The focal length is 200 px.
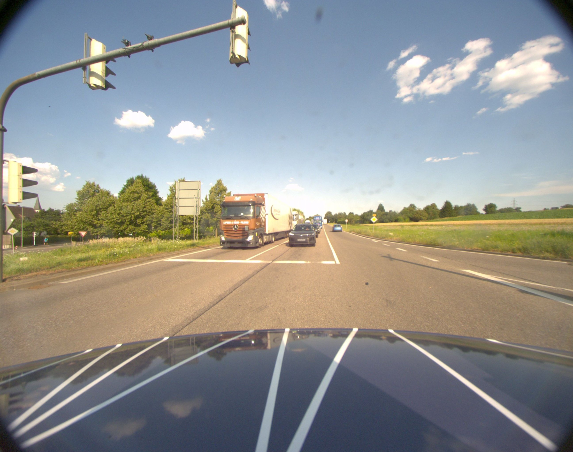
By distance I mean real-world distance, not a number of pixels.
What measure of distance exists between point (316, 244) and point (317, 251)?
400cm

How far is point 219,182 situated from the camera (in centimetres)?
3318

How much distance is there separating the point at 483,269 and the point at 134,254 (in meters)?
14.9

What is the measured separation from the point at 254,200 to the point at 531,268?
41.4 feet

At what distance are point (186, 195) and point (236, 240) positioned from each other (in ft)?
25.0

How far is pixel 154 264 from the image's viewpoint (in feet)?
29.5

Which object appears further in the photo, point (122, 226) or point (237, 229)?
point (122, 226)

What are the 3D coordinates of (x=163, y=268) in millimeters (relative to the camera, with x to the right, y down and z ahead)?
(-5131, 1637, 8294)

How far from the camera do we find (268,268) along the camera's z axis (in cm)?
779

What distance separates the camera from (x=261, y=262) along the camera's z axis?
8.97 m

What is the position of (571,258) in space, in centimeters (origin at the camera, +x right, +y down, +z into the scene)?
(1054, 113, 747)

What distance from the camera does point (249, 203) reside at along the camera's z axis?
1277 centimetres

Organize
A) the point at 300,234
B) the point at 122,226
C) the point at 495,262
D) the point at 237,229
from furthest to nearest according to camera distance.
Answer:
the point at 122,226 → the point at 300,234 → the point at 237,229 → the point at 495,262

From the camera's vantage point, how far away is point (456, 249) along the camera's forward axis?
11196mm

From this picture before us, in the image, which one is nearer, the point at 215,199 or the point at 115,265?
the point at 115,265

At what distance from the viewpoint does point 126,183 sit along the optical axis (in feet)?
136

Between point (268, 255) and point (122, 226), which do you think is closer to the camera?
point (268, 255)

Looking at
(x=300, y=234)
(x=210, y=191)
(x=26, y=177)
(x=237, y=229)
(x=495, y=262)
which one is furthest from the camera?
(x=210, y=191)

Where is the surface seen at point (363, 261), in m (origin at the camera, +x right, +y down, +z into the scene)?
(3.28, 1.45, 8.72)

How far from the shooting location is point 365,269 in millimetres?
7247

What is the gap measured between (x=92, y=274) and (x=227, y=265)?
4.50m

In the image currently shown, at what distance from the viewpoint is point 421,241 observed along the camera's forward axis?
47.6ft

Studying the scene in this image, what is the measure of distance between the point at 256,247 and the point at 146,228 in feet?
73.4
